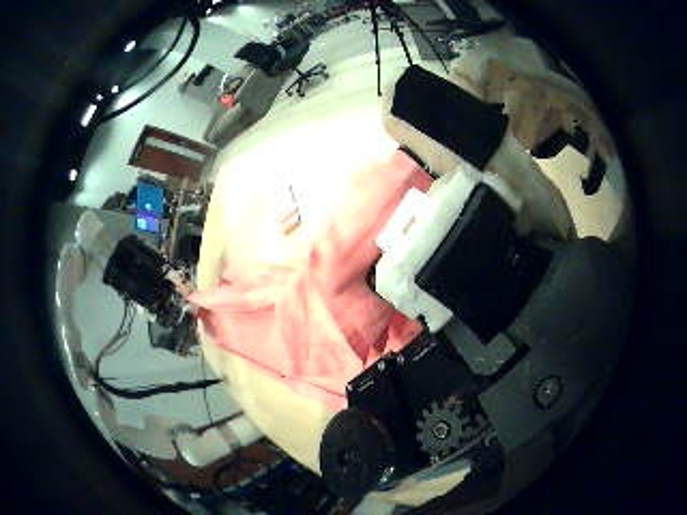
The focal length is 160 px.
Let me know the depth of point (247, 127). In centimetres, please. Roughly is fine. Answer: The camera is 225cm from point (247, 127).
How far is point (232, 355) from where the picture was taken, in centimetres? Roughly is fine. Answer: That's 32cm.
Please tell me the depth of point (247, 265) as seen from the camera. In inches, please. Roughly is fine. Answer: I'd say 11in.
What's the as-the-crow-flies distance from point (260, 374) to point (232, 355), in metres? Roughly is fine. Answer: About 0.13m apart.
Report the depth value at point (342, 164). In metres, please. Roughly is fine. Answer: The camera is 0.20m from point (342, 164).
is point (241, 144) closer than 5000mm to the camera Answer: Yes
